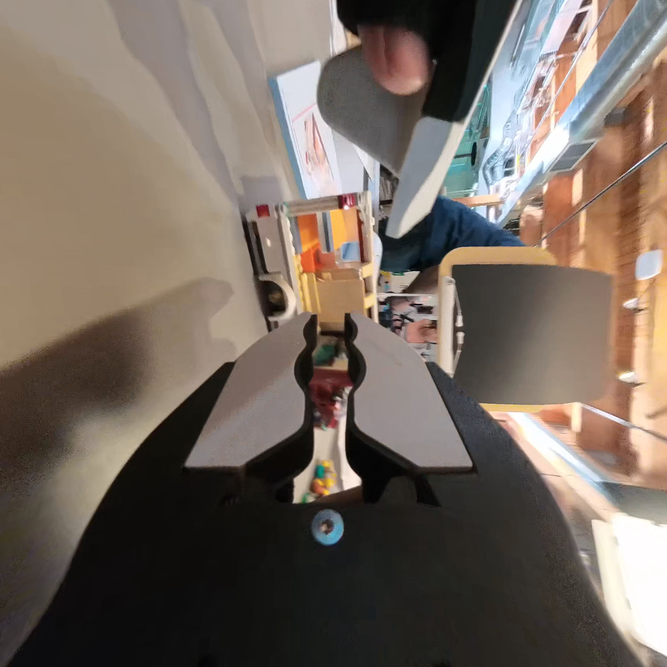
1. Which object has the greater depth, the surface at (x=209, y=308) or the surface at (x=594, y=264)? Use a full sentence.
Of the surface at (x=209, y=308) and the surface at (x=594, y=264), the one farther from the camera is the surface at (x=594, y=264).
2. I want to know how far the surface at (x=279, y=649) is from the surface at (x=420, y=161). Use a full sentence.
The Euclidean distance from the surface at (x=279, y=649) to the surface at (x=420, y=161) measures 133 millimetres.
3. Q: distance between the surface at (x=666, y=394) and the surface at (x=557, y=94)? Use a full sentence.
The distance from the surface at (x=666, y=394) to the surface at (x=557, y=94) is 4773 millimetres.
4. Distance between the surface at (x=209, y=308) and the surface at (x=594, y=264) please
Use a full sentence.
The estimated distance from the surface at (x=594, y=264) to the surface at (x=209, y=308) is 5103 millimetres.
5. Which sits in front relative to the camera, the surface at (x=666, y=394) or the surface at (x=315, y=367)? Use a full sentence.
Looking at the surface at (x=666, y=394) and the surface at (x=315, y=367), the camera sits closer to the surface at (x=315, y=367).
6. How far does the camera sit from the surface at (x=279, y=649)? Use a full sentence.
Looking through the camera, the surface at (x=279, y=649) is about 38 millimetres away.
7. Which is at a greater distance from the camera, the surface at (x=557, y=94) or the surface at (x=420, y=161)? Use a full sentence.
Of the pair the surface at (x=557, y=94) and the surface at (x=420, y=161), the one farther out is the surface at (x=557, y=94).
